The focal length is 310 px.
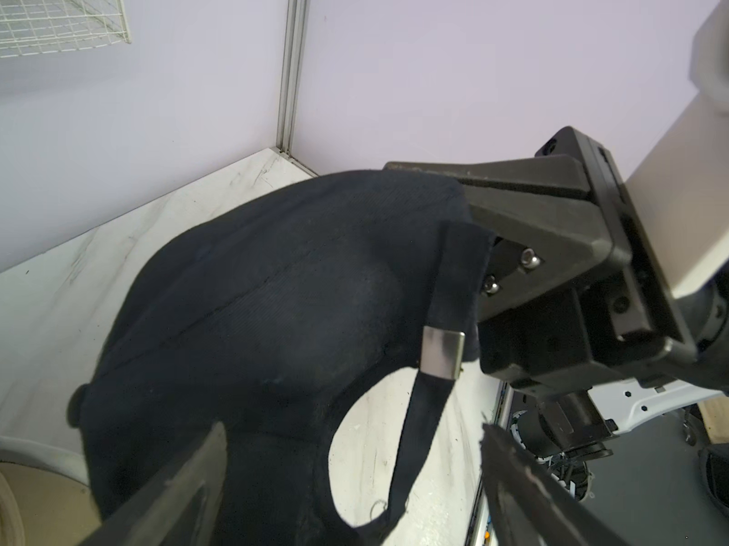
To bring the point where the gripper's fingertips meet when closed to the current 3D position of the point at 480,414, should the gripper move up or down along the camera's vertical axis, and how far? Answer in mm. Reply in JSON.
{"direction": "down", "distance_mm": 172}

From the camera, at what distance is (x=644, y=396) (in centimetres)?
36.4

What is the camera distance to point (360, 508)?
1.270 feet

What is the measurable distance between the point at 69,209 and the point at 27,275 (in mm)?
108

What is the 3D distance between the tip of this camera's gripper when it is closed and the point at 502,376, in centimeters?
8.1

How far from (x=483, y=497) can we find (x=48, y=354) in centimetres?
60.8

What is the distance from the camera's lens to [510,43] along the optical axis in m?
0.506

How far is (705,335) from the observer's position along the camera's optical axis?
0.143 m

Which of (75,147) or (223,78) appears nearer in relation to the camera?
(75,147)

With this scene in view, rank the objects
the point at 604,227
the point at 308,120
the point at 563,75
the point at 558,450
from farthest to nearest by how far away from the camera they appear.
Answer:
the point at 308,120, the point at 563,75, the point at 558,450, the point at 604,227

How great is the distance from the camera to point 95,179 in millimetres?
478

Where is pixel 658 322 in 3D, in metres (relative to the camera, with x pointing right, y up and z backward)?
(0.097, -0.015, -0.104)

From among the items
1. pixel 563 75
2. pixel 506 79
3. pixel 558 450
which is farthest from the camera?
pixel 506 79

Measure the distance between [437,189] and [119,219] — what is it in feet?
2.014

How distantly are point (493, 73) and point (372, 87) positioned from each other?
0.795 feet

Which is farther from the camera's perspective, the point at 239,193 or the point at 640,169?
the point at 239,193

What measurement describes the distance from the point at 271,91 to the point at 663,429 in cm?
106.0

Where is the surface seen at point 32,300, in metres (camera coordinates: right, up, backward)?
(-0.454, -0.036, -0.406)

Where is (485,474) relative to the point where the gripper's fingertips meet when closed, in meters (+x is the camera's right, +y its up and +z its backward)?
(0.040, -0.009, -0.001)

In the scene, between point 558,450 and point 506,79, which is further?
point 506,79

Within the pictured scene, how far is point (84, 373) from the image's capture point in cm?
37.8

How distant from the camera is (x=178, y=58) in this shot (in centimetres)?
48.8

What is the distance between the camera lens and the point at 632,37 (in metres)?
0.442

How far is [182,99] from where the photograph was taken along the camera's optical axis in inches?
20.88

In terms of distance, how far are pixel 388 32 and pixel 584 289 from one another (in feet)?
2.081

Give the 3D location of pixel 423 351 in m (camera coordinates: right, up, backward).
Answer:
(0.022, -0.028, -0.117)

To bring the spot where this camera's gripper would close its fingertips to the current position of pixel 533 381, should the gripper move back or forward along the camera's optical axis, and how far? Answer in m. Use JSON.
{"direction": "forward", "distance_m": 0.040}
